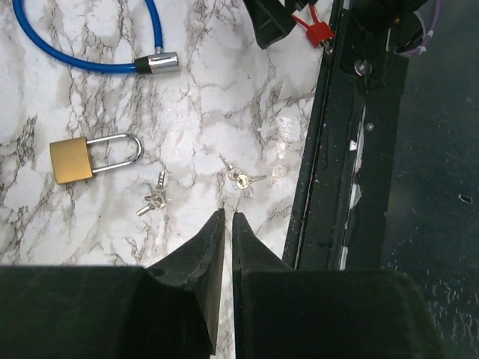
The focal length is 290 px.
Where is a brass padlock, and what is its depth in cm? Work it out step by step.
Pixel: (69, 153)
Edge pixels: (52, 164), (141, 146)
Apparent size = sqrt((141 - 52)^2 + (164 - 146)^2) = 91 px
Physical size ≈ 11.5 cm
Distance = focal length * physical size / apparent size = 290 * 11.5 / 91 = 36.6 cm
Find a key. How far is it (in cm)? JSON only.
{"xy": [243, 181], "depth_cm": 42.5}
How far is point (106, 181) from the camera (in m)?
0.399
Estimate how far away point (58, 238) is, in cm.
38.1
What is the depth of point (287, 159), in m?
0.439
